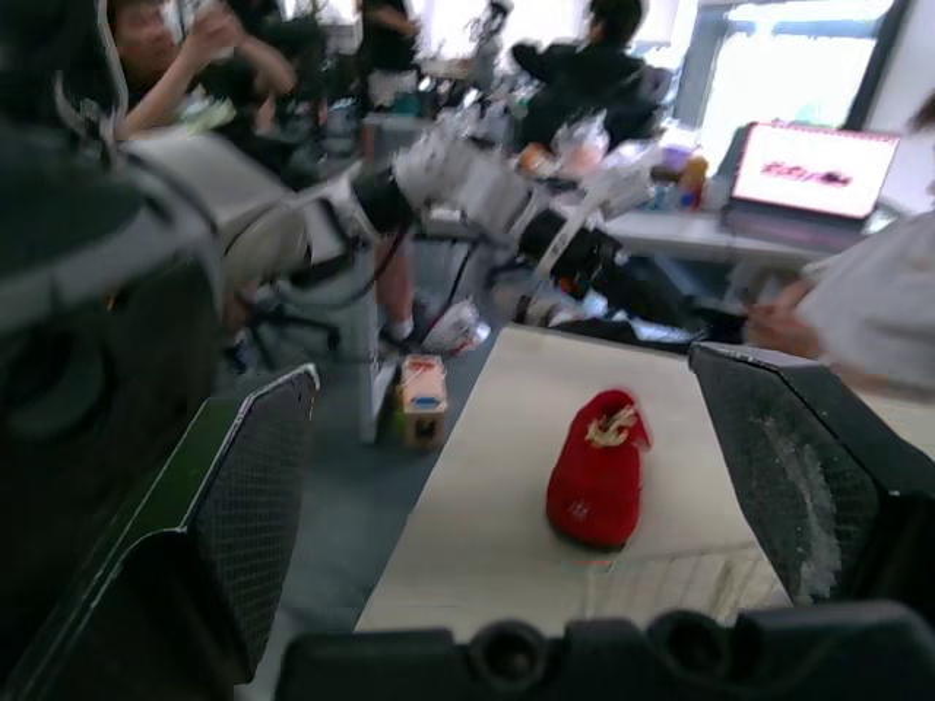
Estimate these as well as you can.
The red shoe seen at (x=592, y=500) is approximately 6.6 centimetres in width.
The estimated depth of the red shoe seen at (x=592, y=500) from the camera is 43.5 centimetres.
